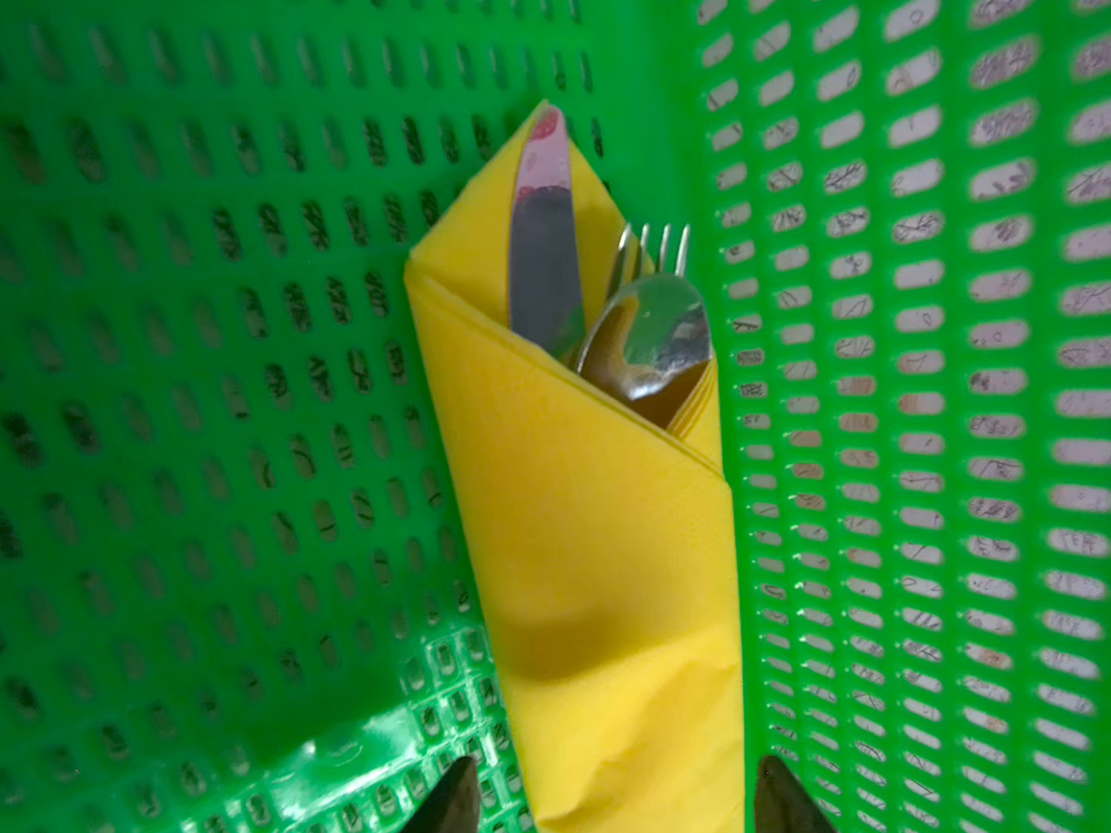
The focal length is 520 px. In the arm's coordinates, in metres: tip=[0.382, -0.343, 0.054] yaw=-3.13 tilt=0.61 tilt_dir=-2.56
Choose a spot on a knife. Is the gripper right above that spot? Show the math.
Knife: pixel (542, 265)
Spot straight below the gripper: (568, 729)
Gap right in the image: about -0.001 m
Gap up in the image: about 0.089 m
Image right, in the arm's axes = (cos(yaw), sin(yaw)) = (cos(-3.13), sin(-3.13)) = (-1.000, -0.012)
Image up, in the arm's axes = (-sin(yaw), cos(yaw)) = (0.012, -1.000)
Move = gap right * image right + gap up * image up = -0.001 * (-1.000, -0.012) + 0.089 * (0.012, -1.000) = (0.002, -0.089) m
Goal = tip + move = (0.382, -0.343) + (0.002, -0.089) = (0.384, -0.432) m
Distance to move = sqrt(0.002^2 + (-0.089)^2) = 0.089 m
Lined up (within 0.02 m)? 0.089 >= 0.02, so no
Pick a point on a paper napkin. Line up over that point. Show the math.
Paper napkin: pixel (605, 563)
Spot straight below the gripper: (568, 729)
Gap right in the image: about 0.007 m
Gap up in the image: about 0.034 m
Image right, in the arm's axes = (cos(yaw), sin(yaw)) = (cos(-3.13), sin(-3.13)) = (-1.000, -0.012)
Image up, in the arm's axes = (-sin(yaw), cos(yaw)) = (0.012, -1.000)
Move = gap right * image right + gap up * image up = 0.007 * (-1.000, -0.012) + 0.034 * (0.012, -1.000) = (-0.007, -0.034) m
Goal = tip + move = (0.382, -0.343) + (-0.007, -0.034) = (0.375, -0.377) m
Distance to move = sqrt((-0.007)^2 + (-0.034)^2) = 0.035 m
Lined up already (within 0.02 m)? 0.035 >= 0.02, so no
